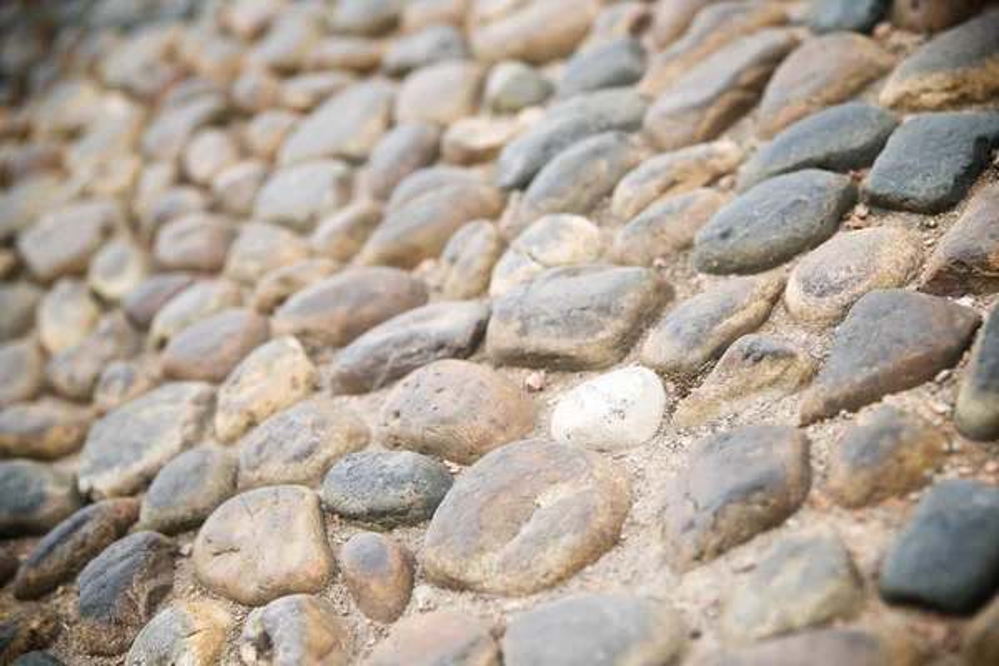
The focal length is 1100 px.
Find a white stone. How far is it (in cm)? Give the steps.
Pixel: (611, 410)
Edges: (551, 430), (665, 393)
Size in pixels = √((665 - 551)² + (430 - 393)²) = 120 px
Real size ≈ 6.7 cm
Distance from the camera = focal length × real size / size in pixels = 1100 × 6.7 / 120 = 61.4 cm
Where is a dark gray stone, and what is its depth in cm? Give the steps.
Pixel: (775, 222)
Edges: (695, 260), (854, 185)
Size in pixels = √((854 - 695)² + (260 - 185)²) = 176 px
Real size ≈ 10.6 cm
Distance from the camera = focal length × real size / size in pixels = 1100 × 10.6 / 176 = 66.2 cm
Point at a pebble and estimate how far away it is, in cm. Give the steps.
Pixel: (525, 520)
Edges: (422, 561), (626, 478)
Size in pixels = √((626 - 422)² + (561 - 478)²) = 220 px
Real size ≈ 11.5 cm
Distance from the camera = focal length × real size / size in pixels = 1100 × 11.5 / 220 = 57.5 cm
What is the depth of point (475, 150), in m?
0.88
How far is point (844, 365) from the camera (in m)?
0.57
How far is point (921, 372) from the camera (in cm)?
55.5
